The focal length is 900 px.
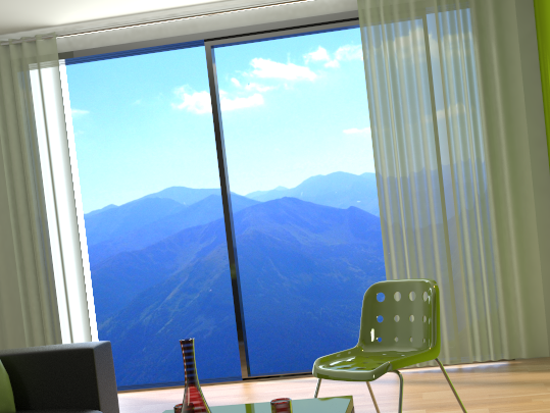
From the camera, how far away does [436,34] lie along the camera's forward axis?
603 centimetres

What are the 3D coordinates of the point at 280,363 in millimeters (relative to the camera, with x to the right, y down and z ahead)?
(72, 2198, 12543)

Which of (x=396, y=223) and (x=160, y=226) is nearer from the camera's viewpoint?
(x=396, y=223)

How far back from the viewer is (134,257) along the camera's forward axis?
12.4 m

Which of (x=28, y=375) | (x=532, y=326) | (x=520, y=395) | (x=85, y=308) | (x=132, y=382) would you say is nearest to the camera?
(x=28, y=375)

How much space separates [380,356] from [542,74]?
8.64ft

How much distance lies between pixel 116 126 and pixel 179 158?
0.94m

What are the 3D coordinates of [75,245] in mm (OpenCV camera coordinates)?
(-1418, 278, 6445)

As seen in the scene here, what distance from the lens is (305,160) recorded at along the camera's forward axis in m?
12.5

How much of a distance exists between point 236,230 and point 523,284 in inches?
276

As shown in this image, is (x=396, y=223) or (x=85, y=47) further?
(x=85, y=47)

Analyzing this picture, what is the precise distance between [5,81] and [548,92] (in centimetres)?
372

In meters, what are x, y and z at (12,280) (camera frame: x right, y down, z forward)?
(-1.88, 0.54, 6.52)

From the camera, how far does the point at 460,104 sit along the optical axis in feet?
19.7

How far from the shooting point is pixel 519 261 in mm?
5921

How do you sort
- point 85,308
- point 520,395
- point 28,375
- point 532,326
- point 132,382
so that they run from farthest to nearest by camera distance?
point 132,382
point 85,308
point 532,326
point 520,395
point 28,375

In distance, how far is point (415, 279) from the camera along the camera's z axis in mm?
4254

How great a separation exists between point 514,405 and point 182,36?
343 cm

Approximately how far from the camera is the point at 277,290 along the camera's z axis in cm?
1255

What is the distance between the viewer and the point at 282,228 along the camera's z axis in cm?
1257

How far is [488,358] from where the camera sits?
599 centimetres

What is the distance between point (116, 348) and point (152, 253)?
1379 mm
